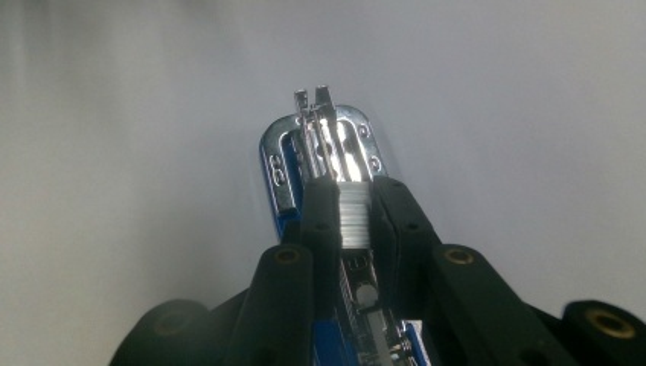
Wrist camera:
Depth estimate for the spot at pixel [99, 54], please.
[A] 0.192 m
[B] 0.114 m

[A] 0.192 m

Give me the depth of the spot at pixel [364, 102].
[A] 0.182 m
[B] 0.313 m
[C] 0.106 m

[A] 0.182 m

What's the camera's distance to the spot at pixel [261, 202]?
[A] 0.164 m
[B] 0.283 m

[A] 0.164 m

